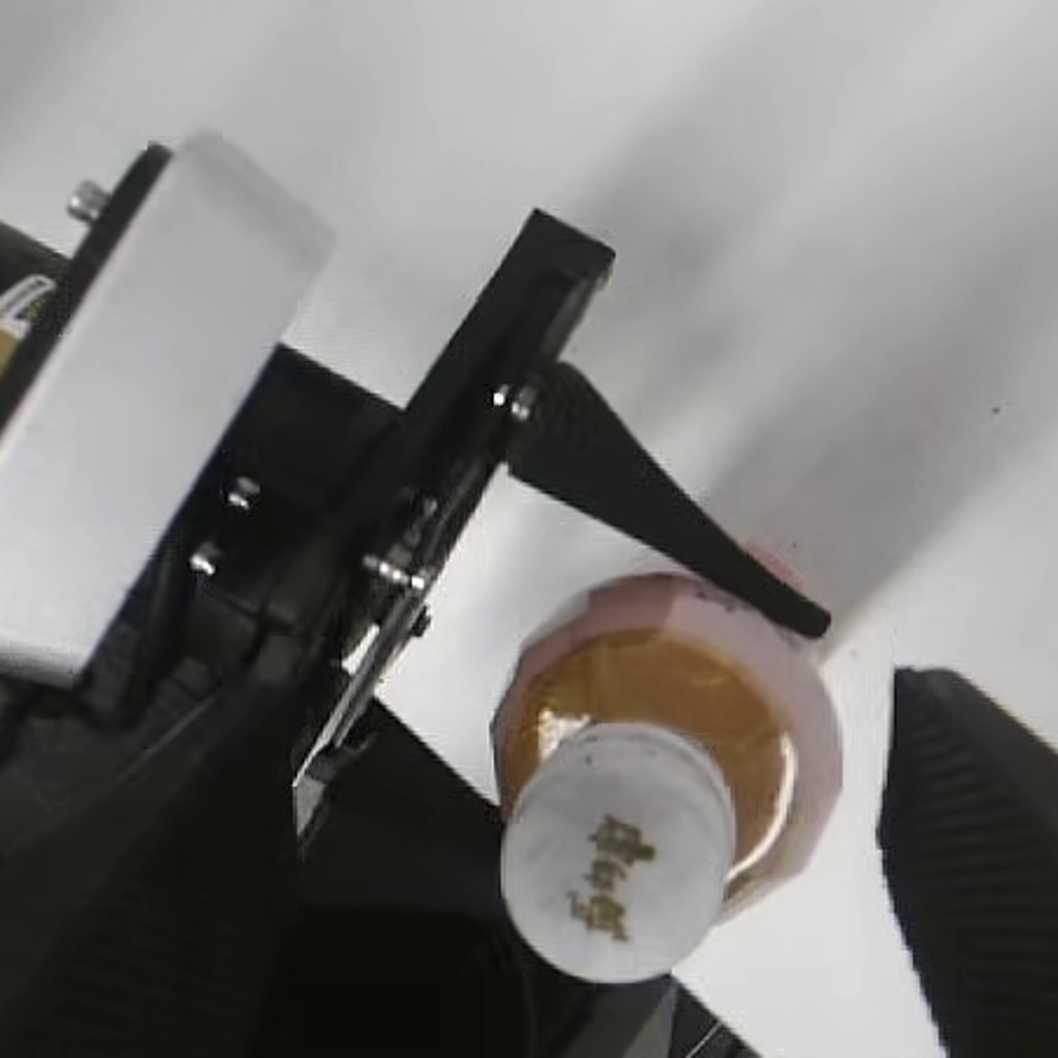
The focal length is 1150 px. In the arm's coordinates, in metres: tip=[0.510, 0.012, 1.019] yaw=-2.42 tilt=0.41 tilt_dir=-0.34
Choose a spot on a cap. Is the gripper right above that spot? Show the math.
Cap: pixel (619, 850)
Going straight down, the gripper lands at: (673, 642)
Gap right in the picture: about -0.002 m
Gap up in the picture: about -0.019 m
Picture right, in the arm's axes = (cos(yaw), sin(yaw)) = (cos(-2.42), sin(-2.42)) = (-0.751, -0.661)
Picture up, in the arm's axes = (-sin(yaw), cos(yaw)) = (0.661, -0.751)
Move = gap right * picture right + gap up * picture up = -0.002 * (-0.751, -0.661) + (-0.019) * (0.661, -0.751) = (-0.011, 0.016) m
Goal = tip + move = (0.510, 0.012) + (-0.011, 0.016) = (0.499, 0.028) m
Distance to move = sqrt((-0.011)^2 + 0.016^2) = 0.019 m
Lined up (within 0.02 m)? 0.019 < 0.02, so yes
